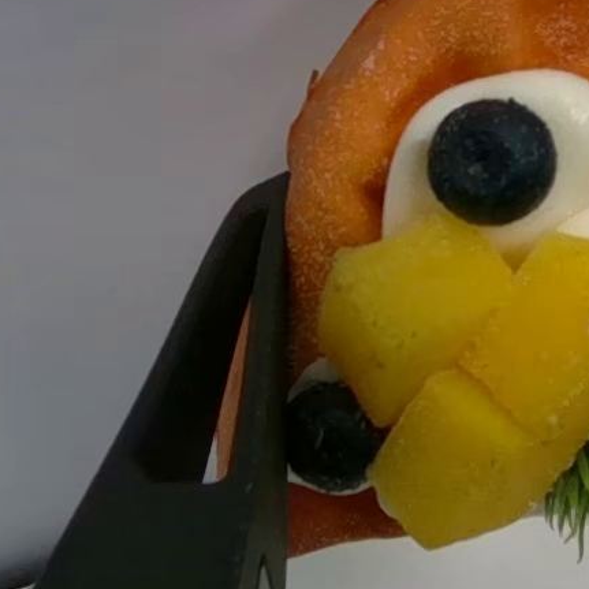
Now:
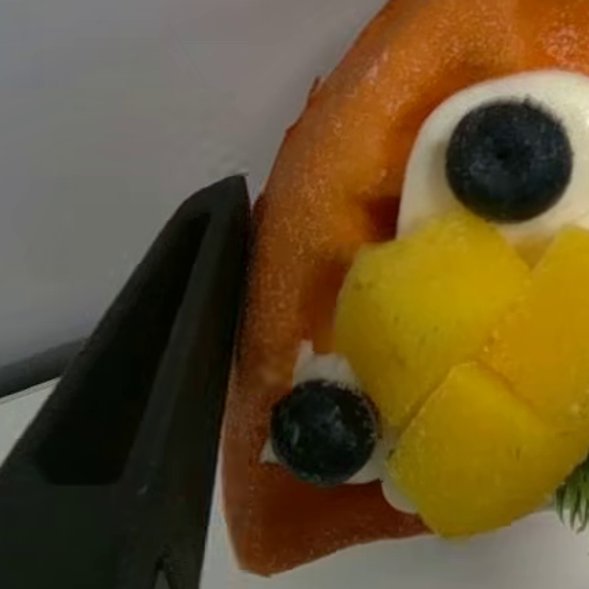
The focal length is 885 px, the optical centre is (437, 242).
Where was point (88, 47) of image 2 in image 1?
hidden
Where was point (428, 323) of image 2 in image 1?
moved
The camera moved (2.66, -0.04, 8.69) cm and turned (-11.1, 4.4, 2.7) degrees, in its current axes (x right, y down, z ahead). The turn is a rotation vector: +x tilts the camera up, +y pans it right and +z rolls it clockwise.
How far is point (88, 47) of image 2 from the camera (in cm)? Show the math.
Same point in image 1: hidden, so can't triangulate
Depth by eye ≈ 14.7 cm
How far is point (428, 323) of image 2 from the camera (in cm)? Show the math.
Same point in image 1: it moved, so can't triangulate
Depth by eye ≈ 9.2 cm
